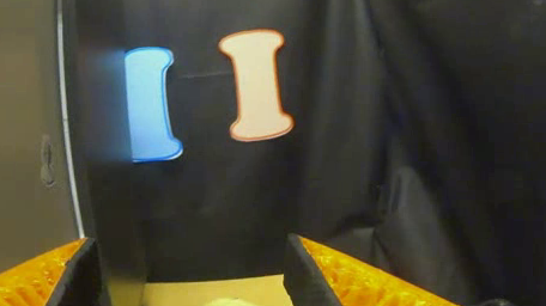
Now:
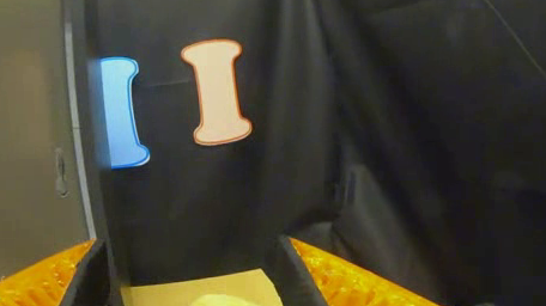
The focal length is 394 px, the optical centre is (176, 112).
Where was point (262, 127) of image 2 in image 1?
[305, 123]
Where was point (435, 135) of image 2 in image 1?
[484, 138]
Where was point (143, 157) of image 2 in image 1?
[174, 151]
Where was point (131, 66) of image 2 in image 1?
[165, 56]
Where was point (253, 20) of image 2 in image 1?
[297, 11]
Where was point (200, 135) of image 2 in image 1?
[237, 130]
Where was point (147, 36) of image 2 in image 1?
[184, 26]
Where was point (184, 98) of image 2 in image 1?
[222, 91]
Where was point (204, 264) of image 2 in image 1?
[235, 265]
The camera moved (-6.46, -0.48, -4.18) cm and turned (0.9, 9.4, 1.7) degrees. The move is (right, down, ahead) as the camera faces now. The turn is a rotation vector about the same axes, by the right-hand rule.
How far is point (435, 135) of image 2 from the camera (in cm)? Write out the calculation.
Same point in image 1: (484, 138)
Lens distortion: too large to triangulate
Depth by eye ≈ 64.9 cm
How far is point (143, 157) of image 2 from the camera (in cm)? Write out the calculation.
Same point in image 1: (174, 151)
Lens distortion: too large to triangulate
Depth by eye ≈ 91.3 cm
